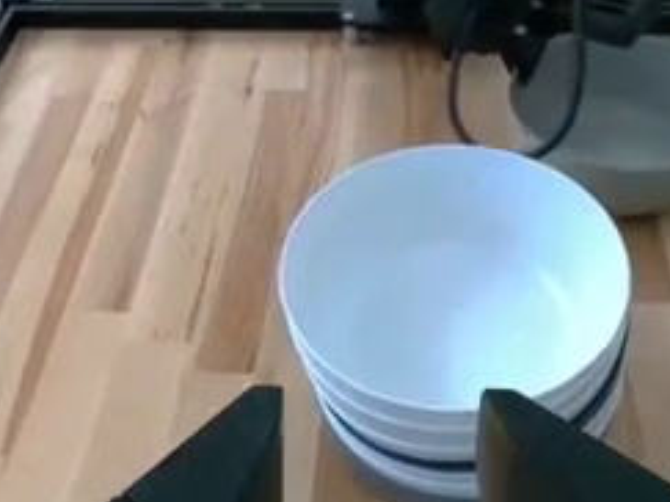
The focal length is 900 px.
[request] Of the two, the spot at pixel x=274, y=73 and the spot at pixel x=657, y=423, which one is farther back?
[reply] the spot at pixel x=274, y=73
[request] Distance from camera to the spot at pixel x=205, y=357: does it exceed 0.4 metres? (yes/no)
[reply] yes
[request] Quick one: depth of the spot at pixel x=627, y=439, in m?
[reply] 0.507 metres
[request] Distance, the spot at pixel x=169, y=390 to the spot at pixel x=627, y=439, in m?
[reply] 0.269 metres
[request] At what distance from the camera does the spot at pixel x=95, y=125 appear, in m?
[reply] 0.722 metres
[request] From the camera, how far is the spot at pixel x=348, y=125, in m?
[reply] 0.713 metres
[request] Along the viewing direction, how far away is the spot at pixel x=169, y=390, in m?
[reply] 0.539 metres
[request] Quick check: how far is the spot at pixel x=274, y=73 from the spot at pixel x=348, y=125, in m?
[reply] 0.096 metres
